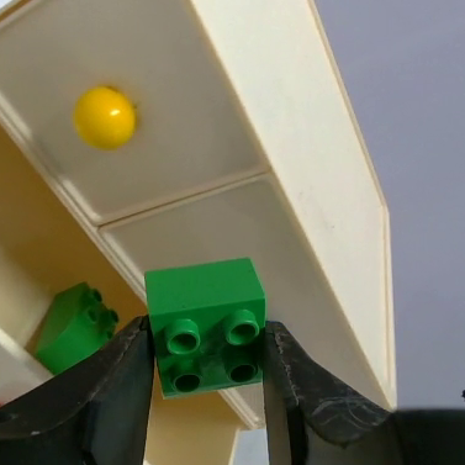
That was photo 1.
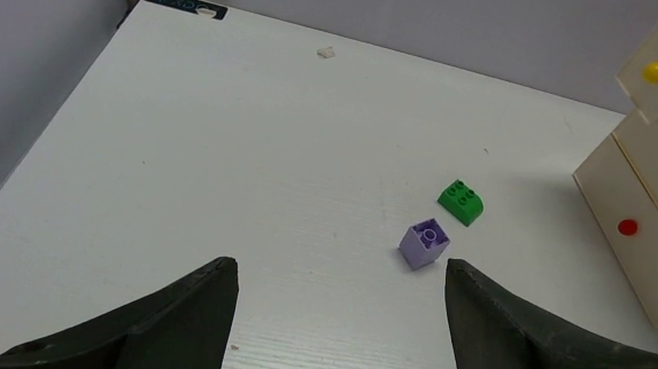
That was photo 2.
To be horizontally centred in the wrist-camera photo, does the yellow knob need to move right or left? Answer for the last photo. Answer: Left
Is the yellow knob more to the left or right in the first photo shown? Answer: Left
